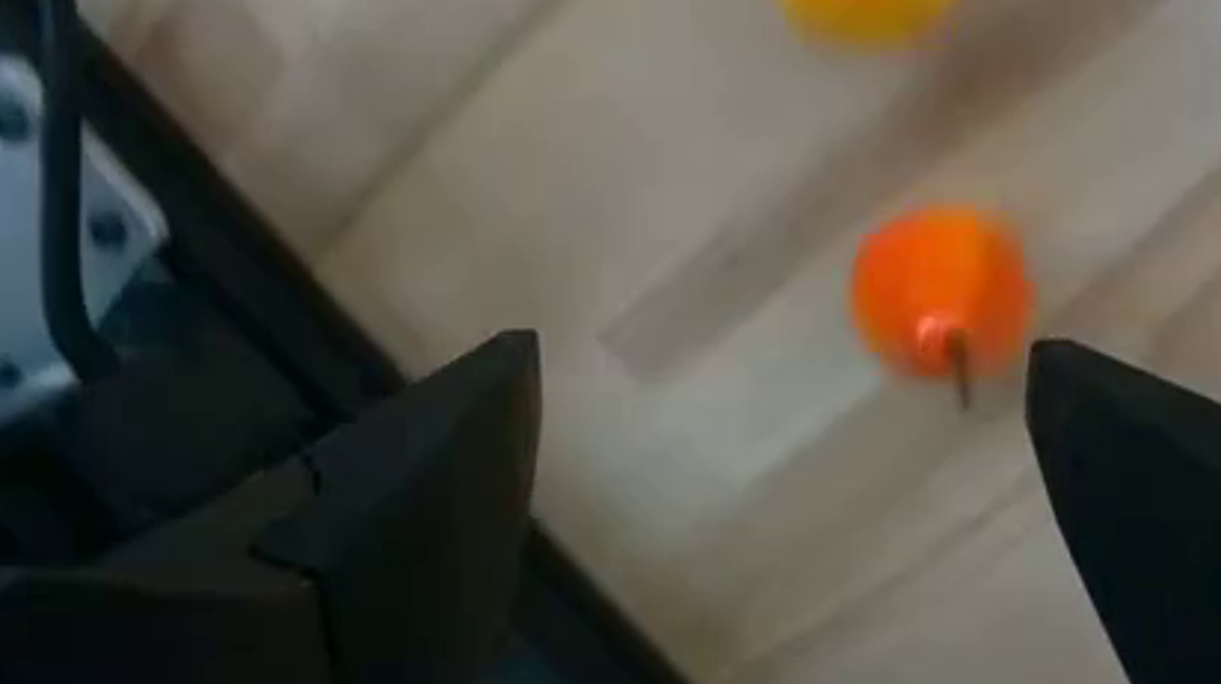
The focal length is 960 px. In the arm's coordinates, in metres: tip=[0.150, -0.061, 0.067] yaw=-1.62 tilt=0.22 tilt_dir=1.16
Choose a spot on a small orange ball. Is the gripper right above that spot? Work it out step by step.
Small orange ball: at (940, 294)
Going straight down, the gripper lands at: (836, 202)
Offset right in the picture ~ 0.018 m
Offset up in the picture ~ -0.007 m
Picture right, in the arm's axes = (cos(yaw), sin(yaw)) = (cos(-1.62), sin(-1.62)) = (-0.049, -0.999)
Picture up, in the arm's axes = (-sin(yaw), cos(yaw)) = (0.999, -0.049)
Move = offset right * picture right + offset up * picture up = 0.018 * (-0.049, -0.999) + (-0.007) * (0.999, -0.049) = (-0.008, -0.018) m
Goal = tip + move = (0.150, -0.061) + (-0.008, -0.018) = (0.142, -0.079) m
Length of the move = sqrt((-0.008)**2 + (-0.018)**2) = 0.01970 m
Lined up (within 0.02 m)? 0.01970 < 0.02, so yes
